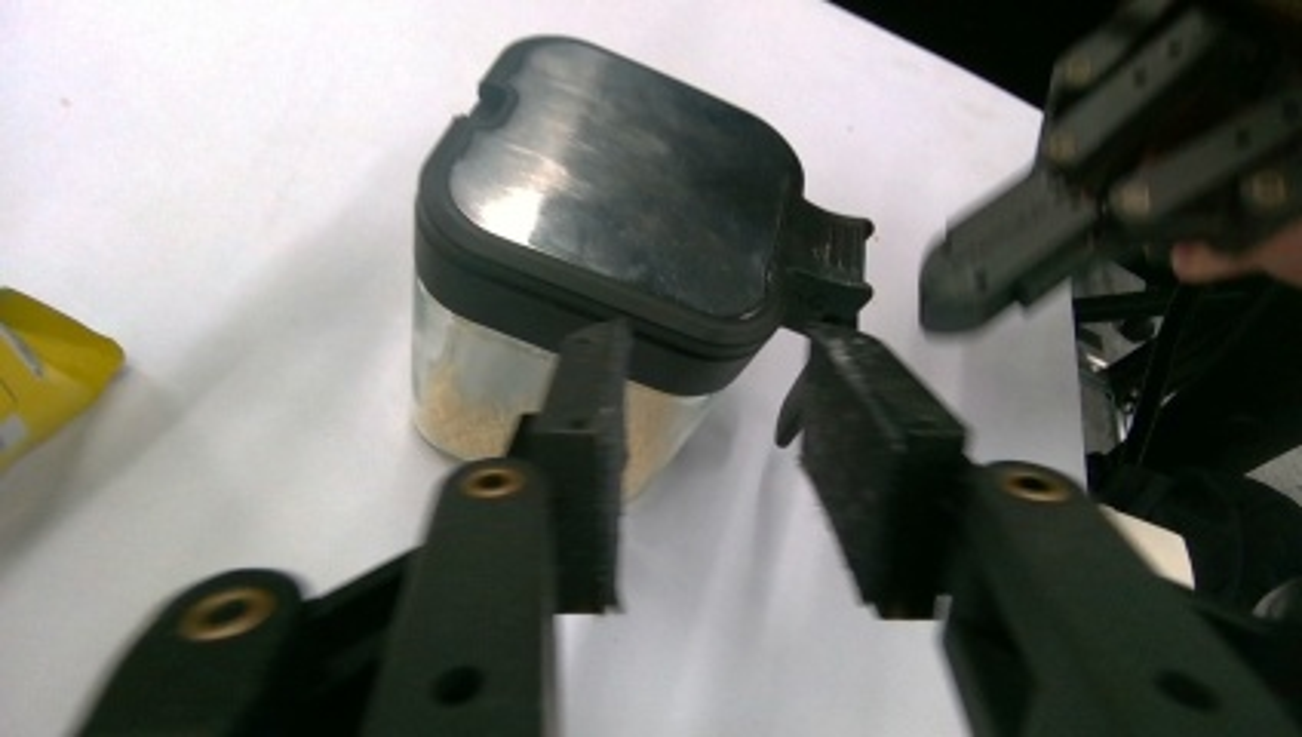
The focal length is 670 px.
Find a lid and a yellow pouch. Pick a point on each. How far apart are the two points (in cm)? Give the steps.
Lid: pixel (612, 207), depth ~ 12.9 cm
Yellow pouch: pixel (59, 360), depth ~ 14.9 cm
Difference across the image ~ 12.9 cm
Depth difference = 14.9 - 12.9 = 2.0 cm
Straight-line distance = sqrt(difference across the image**2 + depth difference**2) = sqrt(12.9**2 + 2.0**2) = 13.1 cm
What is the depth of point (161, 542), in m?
0.15
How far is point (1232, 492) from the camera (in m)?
0.32
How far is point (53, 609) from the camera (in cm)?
14.1
